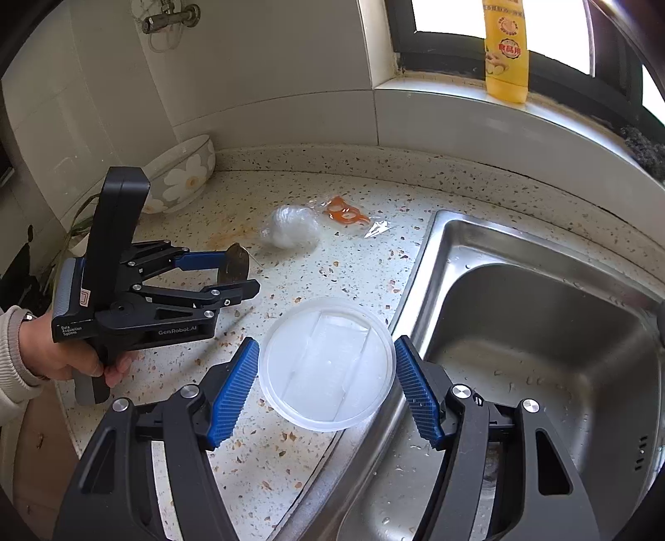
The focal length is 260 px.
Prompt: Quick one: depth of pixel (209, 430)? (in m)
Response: 0.062 metres

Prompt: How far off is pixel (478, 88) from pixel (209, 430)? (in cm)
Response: 40.8 centimetres

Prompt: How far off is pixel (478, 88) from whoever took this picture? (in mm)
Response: 220 millimetres

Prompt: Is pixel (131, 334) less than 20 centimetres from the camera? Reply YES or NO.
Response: YES

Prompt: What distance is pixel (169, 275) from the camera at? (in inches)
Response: 11.4 inches

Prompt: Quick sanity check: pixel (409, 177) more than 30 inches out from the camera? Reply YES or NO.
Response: NO

